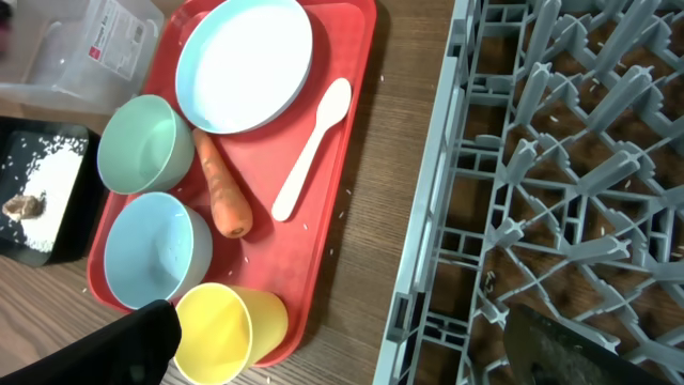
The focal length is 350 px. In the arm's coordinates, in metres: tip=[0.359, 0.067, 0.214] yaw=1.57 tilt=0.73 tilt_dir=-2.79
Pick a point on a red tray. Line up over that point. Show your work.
Red tray: pixel (358, 64)
Spot straight below the gripper: (399, 296)
Gap right in the image ≈ -0.047 m
Gap up in the image ≈ 0.225 m
Image right, in the arm's axes = (cos(yaw), sin(yaw)) = (cos(1.57), sin(1.57)) = (0.001, 1.000)
Image up, in the arm's axes = (-sin(yaw), cos(yaw)) = (-1.000, 0.001)
Move = gap right * image right + gap up * image up = -0.047 * (0.001, 1.000) + 0.225 * (-1.000, 0.001) = (-0.225, -0.047) m
Target = tip + move = (0.359, 0.067) + (-0.225, -0.047) = (0.134, 0.020) m
Length of the move = sqrt((-0.225)^2 + (-0.047)^2) = 0.230 m
Lined up before the move (within 0.02 m)? 0.230 >= 0.02, so no
